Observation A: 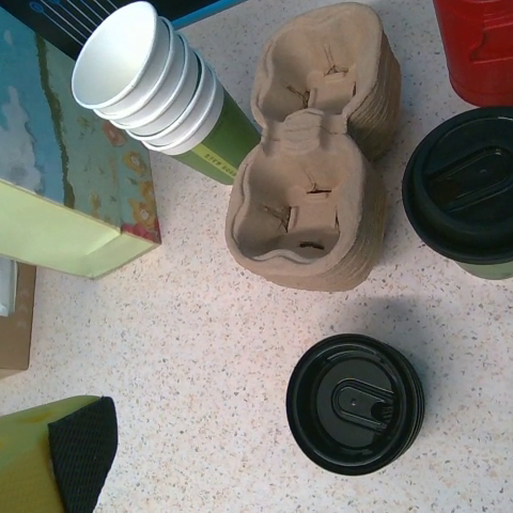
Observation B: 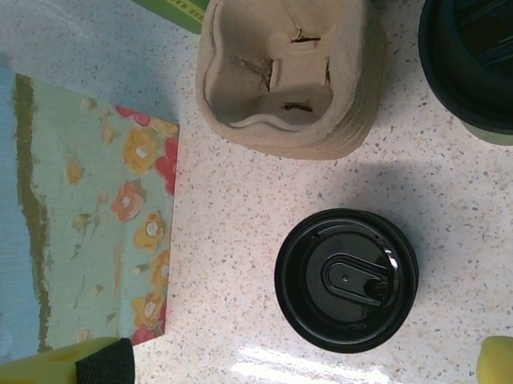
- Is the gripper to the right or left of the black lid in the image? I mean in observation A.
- left
